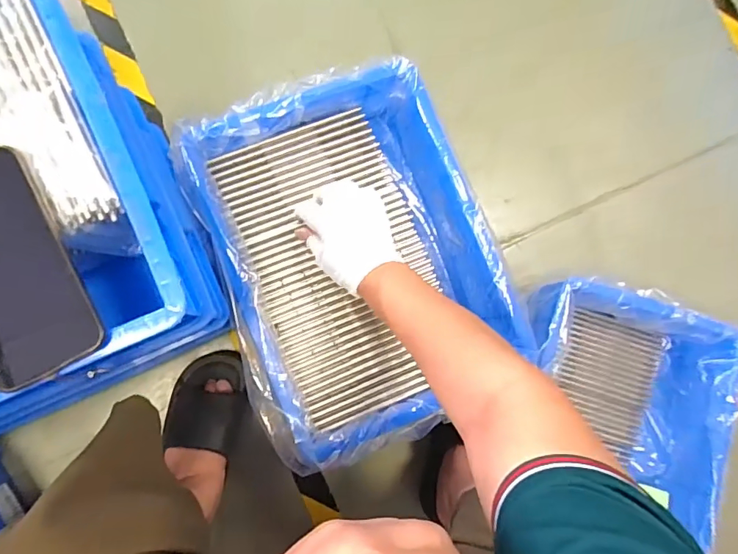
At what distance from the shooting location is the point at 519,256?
0.881m

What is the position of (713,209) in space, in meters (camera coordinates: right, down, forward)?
(0.721, -0.142, 1.040)

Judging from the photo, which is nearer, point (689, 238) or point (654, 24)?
point (654, 24)

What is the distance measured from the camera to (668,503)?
2.481ft

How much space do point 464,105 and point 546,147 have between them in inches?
7.61

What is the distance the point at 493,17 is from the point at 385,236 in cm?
62.8

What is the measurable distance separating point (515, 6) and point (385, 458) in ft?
2.744

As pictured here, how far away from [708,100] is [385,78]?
67.7 centimetres

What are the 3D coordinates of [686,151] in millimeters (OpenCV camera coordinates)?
(599, -236, 937)

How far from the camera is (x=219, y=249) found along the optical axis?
52.9 centimetres

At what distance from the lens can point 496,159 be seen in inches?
37.31

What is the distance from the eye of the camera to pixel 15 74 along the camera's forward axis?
0.340 meters

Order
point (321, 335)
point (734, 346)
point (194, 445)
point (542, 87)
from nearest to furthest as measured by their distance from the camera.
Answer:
point (321, 335), point (194, 445), point (734, 346), point (542, 87)

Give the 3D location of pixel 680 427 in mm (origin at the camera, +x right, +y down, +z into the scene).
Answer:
(484, 235, 764)

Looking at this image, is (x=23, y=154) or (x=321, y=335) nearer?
(x=23, y=154)

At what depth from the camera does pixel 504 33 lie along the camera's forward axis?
0.927 metres

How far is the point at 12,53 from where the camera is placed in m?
0.341

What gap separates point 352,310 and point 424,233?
6.63 inches

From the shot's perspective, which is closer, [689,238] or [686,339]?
[686,339]

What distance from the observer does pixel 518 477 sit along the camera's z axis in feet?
0.953

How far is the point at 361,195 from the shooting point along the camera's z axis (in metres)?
0.560

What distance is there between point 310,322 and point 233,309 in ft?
0.310

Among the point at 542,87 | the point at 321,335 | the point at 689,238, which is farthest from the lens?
the point at 689,238
